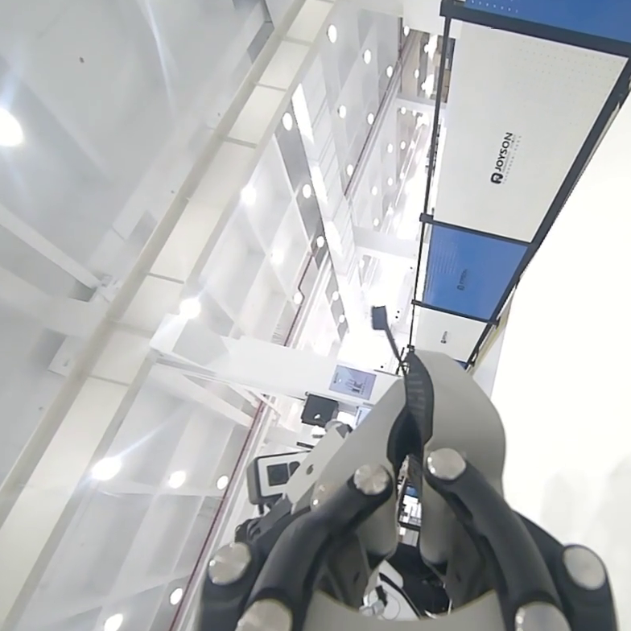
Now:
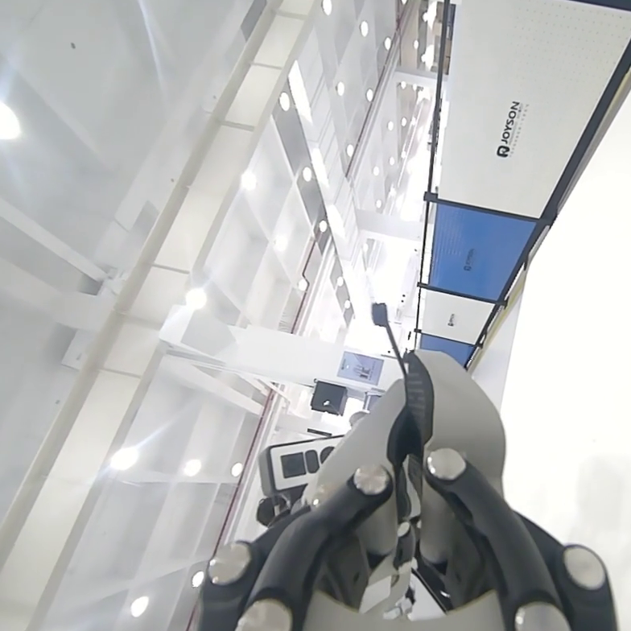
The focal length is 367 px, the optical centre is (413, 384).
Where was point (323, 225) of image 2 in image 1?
[321, 241]
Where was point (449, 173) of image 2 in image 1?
[445, 195]
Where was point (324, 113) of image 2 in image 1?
[326, 134]
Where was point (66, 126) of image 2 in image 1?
[69, 136]
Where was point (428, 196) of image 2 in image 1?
[424, 217]
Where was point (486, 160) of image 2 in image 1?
[480, 186]
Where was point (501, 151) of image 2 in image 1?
[494, 178]
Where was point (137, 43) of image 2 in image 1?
[145, 60]
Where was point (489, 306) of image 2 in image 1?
[481, 325]
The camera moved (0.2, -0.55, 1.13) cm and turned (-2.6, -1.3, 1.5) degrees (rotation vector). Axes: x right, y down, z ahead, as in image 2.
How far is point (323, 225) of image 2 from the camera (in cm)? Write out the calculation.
Match in image 1: (321, 241)
Lens distortion: small
Corrected for the turn = (321, 241) rotated by (2.6, 1.3, -1.5) degrees = (324, 225)
Shift in x = 324 − 323 = 1 px, too small to triangulate
Depth ≈ 748.1 cm
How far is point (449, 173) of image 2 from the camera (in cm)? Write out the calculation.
Match in image 1: (445, 195)
Lens distortion: small
Corrected for the turn = (445, 195) rotated by (2.6, 1.3, -1.5) degrees = (449, 172)
Shift in y = 172 − 173 = -1 px, too small to triangulate
Depth ≈ 256.0 cm
